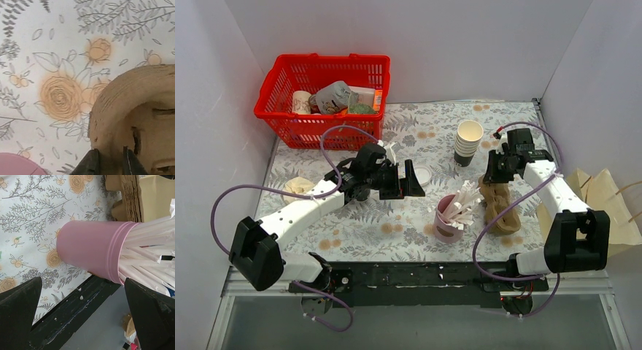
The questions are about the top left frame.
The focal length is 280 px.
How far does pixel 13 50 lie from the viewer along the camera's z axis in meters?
0.260

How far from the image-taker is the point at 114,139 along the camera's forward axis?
14.4 centimetres

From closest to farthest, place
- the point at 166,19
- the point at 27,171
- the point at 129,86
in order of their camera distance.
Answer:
the point at 129,86
the point at 166,19
the point at 27,171

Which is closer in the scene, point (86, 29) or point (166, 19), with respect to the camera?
point (166, 19)

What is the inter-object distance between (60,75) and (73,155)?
0.257ft

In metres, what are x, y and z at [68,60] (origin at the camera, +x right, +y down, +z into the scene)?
(-0.015, -0.022, 0.244)

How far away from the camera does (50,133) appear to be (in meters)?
0.270

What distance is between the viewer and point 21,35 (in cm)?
25.3

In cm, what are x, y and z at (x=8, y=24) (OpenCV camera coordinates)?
(-6.7, -5.3, 25.5)

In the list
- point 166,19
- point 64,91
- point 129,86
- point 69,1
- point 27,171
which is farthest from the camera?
point 27,171

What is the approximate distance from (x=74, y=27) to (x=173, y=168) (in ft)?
0.437

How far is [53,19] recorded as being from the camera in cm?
23.9

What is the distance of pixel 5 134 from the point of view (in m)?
0.290

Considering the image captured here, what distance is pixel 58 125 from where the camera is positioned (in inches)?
10.40

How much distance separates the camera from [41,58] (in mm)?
252

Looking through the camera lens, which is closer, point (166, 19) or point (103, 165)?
point (103, 165)

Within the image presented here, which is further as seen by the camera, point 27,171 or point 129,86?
point 27,171

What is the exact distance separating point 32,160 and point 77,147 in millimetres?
55

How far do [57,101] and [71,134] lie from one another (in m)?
0.033

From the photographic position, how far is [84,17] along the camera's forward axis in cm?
22.9

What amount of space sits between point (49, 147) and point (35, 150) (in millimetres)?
18

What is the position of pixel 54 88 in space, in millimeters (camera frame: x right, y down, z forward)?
(-29, 2, 256)

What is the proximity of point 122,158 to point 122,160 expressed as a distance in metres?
0.013
